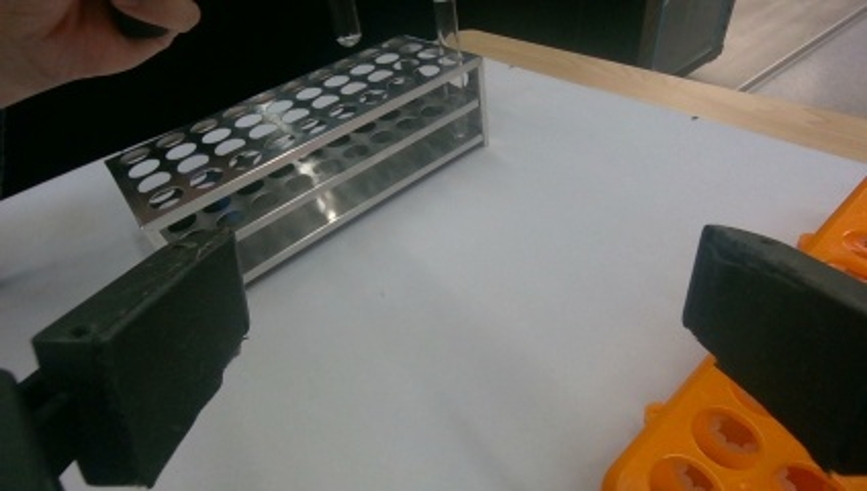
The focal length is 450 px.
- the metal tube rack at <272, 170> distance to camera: 26 cm
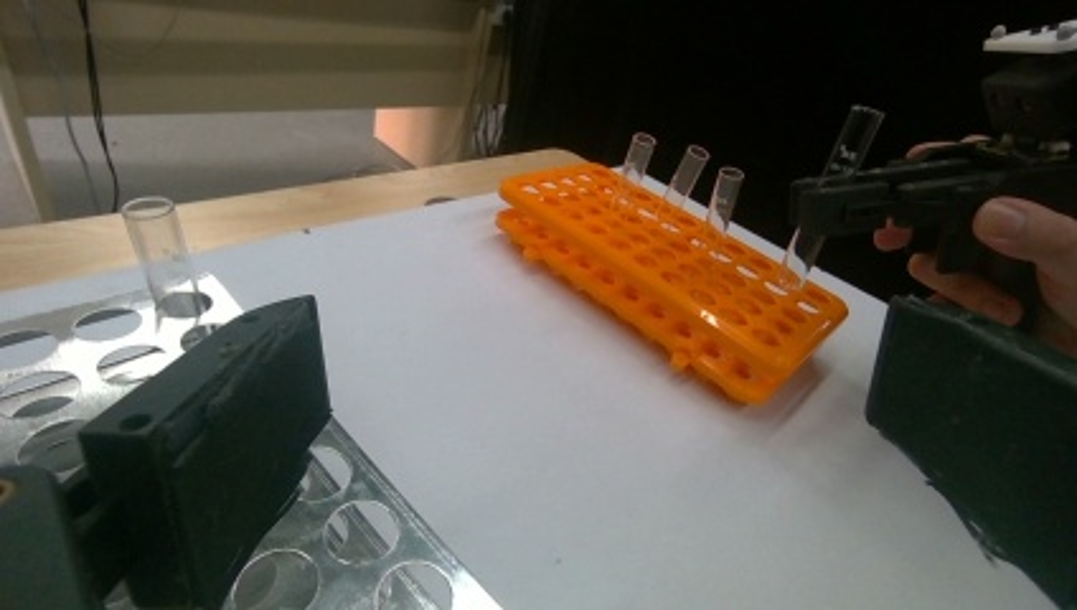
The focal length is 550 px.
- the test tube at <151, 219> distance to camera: 18 cm
